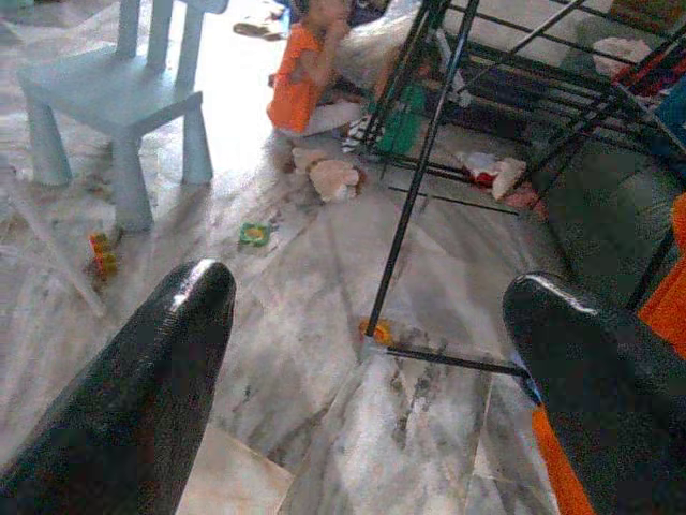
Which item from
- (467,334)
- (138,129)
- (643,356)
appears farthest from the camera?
(467,334)

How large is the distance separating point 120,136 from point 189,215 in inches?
10.36

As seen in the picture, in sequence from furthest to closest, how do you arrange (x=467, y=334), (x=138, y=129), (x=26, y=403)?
(x=467, y=334) > (x=138, y=129) > (x=26, y=403)

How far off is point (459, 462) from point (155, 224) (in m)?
0.835

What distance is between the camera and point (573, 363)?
3.10 inches

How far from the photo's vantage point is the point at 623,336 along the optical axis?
71mm

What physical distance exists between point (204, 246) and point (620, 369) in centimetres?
103.1

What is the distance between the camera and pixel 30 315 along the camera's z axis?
80.6cm

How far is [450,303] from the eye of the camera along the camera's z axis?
1102mm

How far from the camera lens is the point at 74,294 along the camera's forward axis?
85.7 cm

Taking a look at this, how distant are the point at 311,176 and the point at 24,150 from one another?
0.724m

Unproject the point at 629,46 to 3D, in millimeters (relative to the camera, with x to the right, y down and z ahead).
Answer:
(829, -620, 1284)

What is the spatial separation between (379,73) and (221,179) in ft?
1.729

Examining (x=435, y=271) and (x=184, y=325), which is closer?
(x=184, y=325)

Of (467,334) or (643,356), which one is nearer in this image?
(643,356)

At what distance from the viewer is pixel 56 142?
991 mm

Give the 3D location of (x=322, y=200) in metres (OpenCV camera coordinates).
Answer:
(-0.072, -0.164, 1.253)

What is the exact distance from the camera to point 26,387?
724mm

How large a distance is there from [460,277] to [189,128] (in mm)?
786

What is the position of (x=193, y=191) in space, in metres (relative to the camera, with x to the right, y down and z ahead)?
(-0.402, -0.172, 1.141)

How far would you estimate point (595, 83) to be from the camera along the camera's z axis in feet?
3.447

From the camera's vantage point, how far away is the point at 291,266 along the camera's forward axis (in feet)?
3.451

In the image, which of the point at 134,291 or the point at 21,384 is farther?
the point at 134,291
